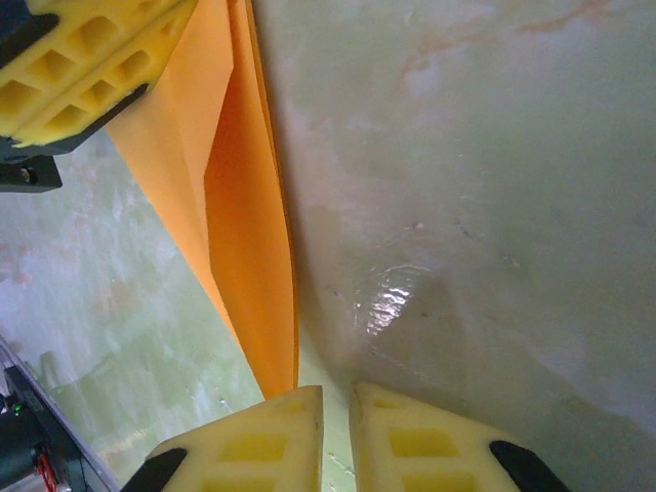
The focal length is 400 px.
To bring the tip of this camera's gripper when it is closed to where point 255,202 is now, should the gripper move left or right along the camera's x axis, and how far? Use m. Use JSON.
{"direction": "left", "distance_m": 0.020}

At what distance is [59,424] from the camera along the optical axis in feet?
1.096

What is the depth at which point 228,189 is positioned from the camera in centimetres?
10.1

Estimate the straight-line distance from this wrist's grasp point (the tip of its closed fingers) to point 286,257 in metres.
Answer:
0.036

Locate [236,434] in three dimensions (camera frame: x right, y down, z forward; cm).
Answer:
(-1.7, 3.3, 7.0)

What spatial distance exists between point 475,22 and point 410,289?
4.7 centimetres

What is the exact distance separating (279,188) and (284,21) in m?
0.036

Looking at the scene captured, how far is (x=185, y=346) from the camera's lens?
14.9 cm

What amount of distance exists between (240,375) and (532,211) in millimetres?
100

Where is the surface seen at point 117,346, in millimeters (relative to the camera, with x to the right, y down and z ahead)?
(-107, 50, 199)

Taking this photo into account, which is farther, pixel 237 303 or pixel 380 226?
pixel 237 303

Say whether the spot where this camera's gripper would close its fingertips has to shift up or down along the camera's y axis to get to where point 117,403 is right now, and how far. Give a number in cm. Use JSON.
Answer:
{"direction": "down", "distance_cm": 5.0}

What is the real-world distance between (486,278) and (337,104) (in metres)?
0.044

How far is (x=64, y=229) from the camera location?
216 millimetres

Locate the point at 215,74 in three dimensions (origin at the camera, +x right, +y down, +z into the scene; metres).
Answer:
(-0.028, -0.042, 0.096)

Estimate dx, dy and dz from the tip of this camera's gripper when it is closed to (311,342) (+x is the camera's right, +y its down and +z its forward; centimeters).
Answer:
(-0.7, -1.2, 0.8)

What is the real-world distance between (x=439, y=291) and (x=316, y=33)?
0.187 feet

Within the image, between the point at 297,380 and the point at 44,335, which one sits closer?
the point at 297,380

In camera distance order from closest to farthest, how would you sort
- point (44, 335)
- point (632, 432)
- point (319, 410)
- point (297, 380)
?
point (632, 432), point (319, 410), point (297, 380), point (44, 335)

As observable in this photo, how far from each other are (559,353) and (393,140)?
1.79 inches

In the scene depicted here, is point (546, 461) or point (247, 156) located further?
point (247, 156)

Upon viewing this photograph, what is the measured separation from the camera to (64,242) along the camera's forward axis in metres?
0.221

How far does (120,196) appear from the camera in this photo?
0.159m

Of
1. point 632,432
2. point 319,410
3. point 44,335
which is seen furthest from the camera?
point 44,335

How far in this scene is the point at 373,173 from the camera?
0.079 metres

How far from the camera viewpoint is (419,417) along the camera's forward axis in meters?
0.073

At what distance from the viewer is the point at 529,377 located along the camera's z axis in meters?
0.067
